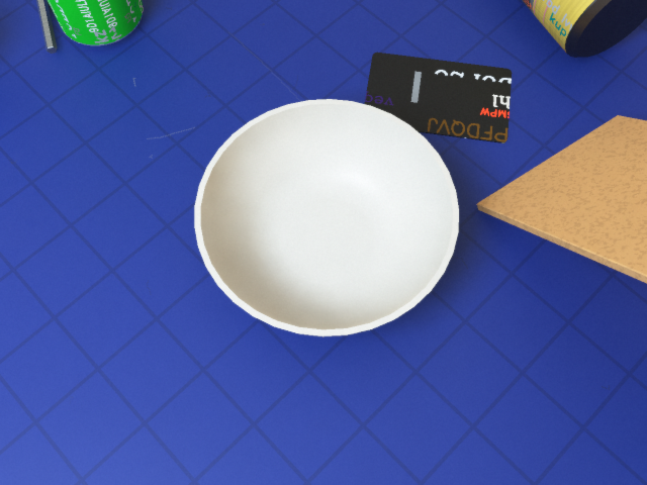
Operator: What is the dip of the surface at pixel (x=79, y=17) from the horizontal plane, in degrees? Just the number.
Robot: 90
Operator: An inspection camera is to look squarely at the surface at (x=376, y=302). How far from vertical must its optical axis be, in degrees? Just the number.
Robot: 45
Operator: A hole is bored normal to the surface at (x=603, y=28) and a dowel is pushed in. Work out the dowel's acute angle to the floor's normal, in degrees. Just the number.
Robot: 90
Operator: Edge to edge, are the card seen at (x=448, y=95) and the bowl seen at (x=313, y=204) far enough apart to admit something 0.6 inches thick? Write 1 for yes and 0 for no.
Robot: 1
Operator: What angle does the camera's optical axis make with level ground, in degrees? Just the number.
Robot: 66
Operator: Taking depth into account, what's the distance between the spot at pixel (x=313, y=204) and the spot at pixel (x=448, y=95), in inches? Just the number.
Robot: 4.3
